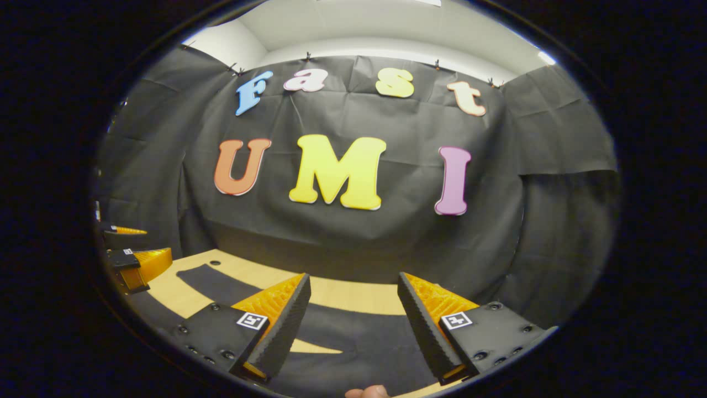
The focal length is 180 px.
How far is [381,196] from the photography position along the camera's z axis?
668mm

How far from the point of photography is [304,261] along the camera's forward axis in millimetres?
685

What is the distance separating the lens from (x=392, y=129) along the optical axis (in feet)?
2.22

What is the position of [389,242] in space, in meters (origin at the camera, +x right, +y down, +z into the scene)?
(0.135, 0.171, 0.661)

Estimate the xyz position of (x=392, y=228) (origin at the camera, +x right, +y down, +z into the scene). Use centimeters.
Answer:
(14.3, 10.9, 65.5)

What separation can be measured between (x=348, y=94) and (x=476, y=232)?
36.74 inches

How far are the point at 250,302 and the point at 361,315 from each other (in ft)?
1.56

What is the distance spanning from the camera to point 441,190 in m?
0.66

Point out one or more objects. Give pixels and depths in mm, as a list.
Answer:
- dark denim (353, 331): 344 mm

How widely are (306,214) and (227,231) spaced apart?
47.9 cm

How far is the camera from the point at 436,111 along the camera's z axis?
0.68 metres

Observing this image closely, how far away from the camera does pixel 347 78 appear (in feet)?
2.26

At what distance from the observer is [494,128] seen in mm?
640

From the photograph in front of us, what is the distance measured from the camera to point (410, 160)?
0.67 meters

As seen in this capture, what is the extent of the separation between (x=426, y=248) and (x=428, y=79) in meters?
1.00
